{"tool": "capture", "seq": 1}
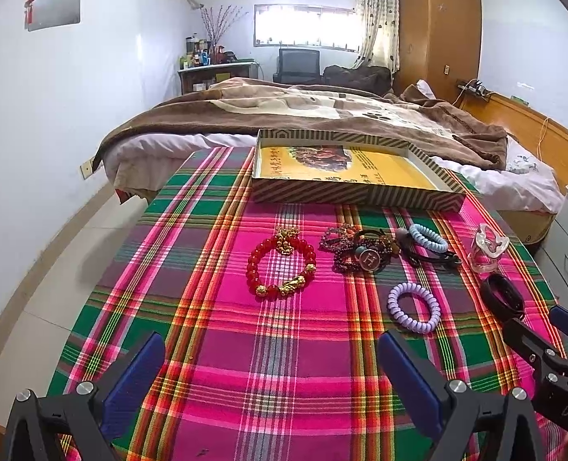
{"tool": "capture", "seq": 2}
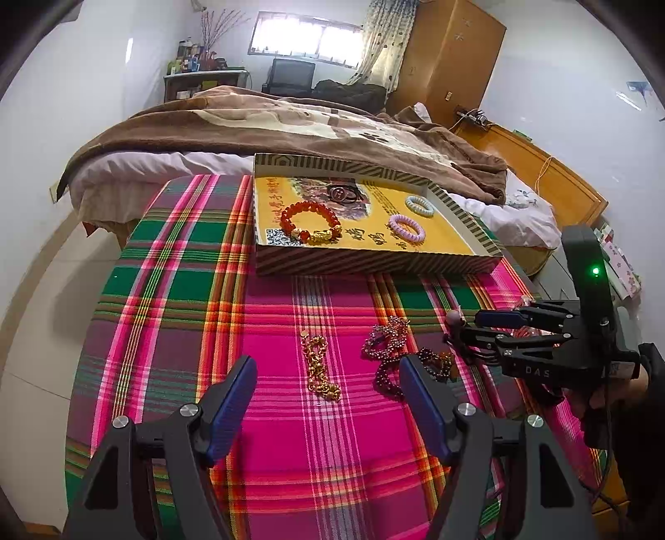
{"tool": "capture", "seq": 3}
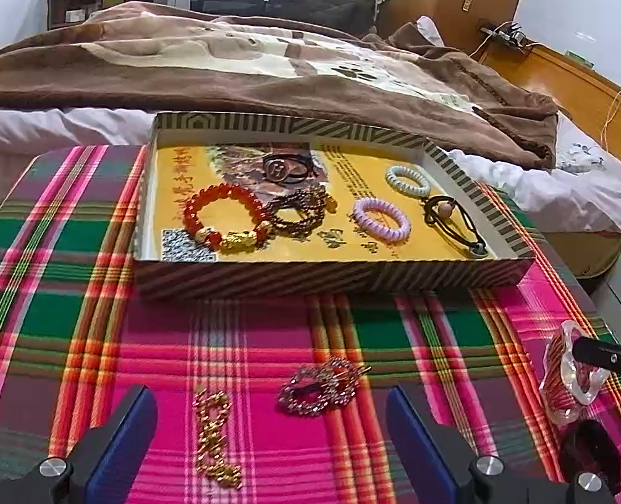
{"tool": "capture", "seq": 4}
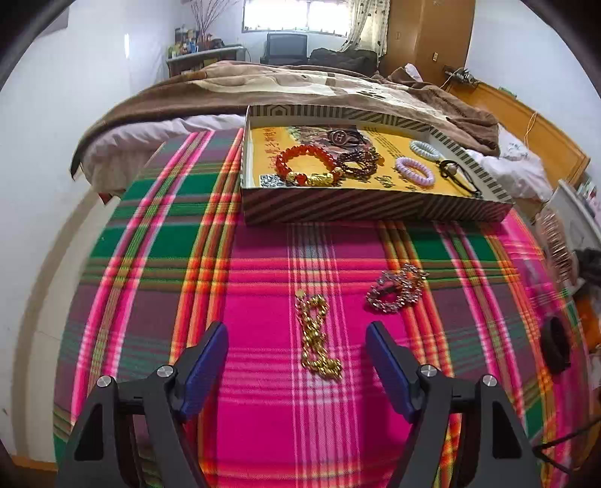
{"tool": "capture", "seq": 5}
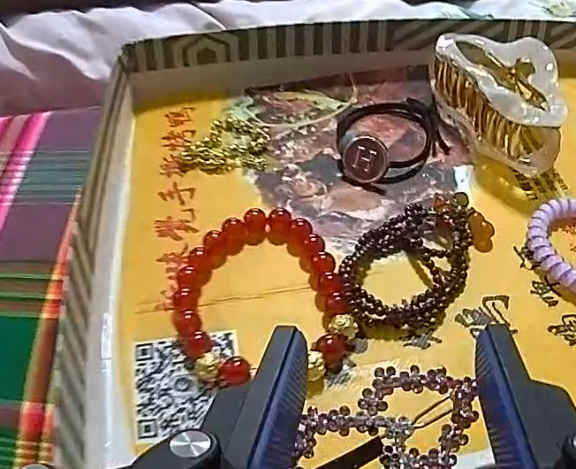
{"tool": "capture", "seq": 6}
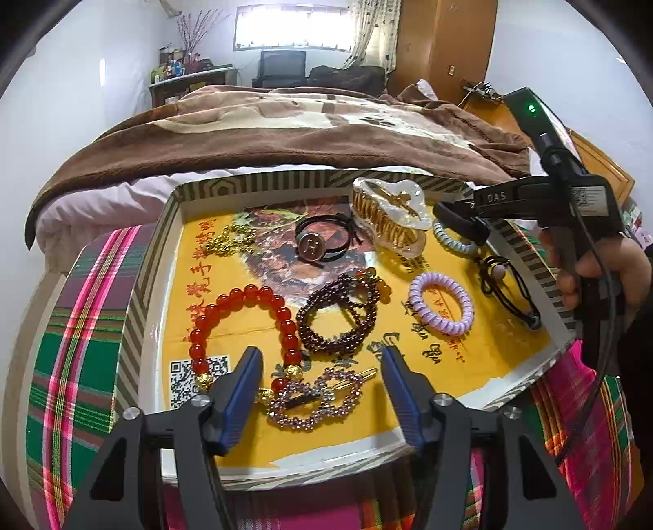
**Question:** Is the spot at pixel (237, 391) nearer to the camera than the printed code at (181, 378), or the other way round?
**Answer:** The spot at pixel (237, 391)

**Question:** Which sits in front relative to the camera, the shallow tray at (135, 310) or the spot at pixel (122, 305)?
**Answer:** The shallow tray at (135, 310)

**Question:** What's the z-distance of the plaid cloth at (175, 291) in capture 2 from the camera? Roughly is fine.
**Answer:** Roughly 18 cm

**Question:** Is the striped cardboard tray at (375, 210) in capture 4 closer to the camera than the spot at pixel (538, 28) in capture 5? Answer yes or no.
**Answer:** Yes

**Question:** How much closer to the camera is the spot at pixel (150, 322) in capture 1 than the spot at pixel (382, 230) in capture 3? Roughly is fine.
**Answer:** 13 cm

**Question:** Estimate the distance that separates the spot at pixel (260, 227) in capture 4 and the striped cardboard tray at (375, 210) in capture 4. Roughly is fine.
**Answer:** Roughly 9 cm

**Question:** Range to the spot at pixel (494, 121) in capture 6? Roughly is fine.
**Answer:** Roughly 117 cm

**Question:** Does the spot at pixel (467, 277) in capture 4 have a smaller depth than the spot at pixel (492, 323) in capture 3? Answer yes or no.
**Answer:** Yes

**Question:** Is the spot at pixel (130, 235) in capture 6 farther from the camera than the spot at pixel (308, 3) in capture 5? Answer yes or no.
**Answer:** No

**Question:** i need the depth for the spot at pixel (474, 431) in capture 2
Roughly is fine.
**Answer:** Roughly 6 cm

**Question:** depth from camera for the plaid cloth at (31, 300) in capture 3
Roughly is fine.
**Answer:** Roughly 19 cm

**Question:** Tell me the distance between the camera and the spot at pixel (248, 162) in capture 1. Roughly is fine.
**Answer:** Roughly 44 cm

